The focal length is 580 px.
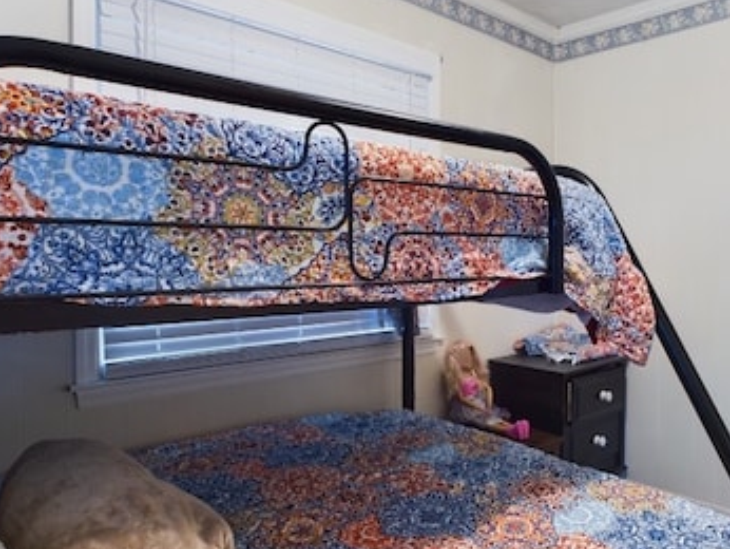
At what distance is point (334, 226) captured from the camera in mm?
978

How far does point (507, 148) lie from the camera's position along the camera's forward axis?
1200 millimetres

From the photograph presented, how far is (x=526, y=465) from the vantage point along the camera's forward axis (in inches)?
60.9

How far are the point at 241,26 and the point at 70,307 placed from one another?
148 cm

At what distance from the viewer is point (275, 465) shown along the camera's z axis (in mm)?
1654

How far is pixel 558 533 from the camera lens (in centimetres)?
116

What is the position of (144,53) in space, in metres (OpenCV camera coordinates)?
(-0.63, -0.65, 1.80)

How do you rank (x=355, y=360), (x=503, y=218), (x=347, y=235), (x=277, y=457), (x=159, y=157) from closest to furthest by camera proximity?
(x=159, y=157) → (x=347, y=235) → (x=503, y=218) → (x=277, y=457) → (x=355, y=360)

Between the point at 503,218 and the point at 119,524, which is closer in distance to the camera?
the point at 119,524

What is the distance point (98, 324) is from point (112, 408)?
1.15 metres

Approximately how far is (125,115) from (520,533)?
1042mm

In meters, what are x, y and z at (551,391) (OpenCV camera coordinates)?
(0.81, 0.50, 2.37)

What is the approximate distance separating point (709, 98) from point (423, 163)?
6.89ft

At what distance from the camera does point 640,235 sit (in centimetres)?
275

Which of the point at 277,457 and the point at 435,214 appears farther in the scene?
the point at 277,457

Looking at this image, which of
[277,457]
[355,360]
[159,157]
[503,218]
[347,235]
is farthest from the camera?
[355,360]

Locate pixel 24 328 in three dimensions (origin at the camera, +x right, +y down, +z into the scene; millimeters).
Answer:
(-398, 63, 766)

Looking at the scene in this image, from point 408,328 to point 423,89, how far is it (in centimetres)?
104

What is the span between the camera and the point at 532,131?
117 inches

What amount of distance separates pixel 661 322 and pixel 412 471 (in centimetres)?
78

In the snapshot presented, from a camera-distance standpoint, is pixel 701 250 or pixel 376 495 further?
pixel 701 250

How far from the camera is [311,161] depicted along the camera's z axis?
3.13 feet

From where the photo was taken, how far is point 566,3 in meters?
2.72
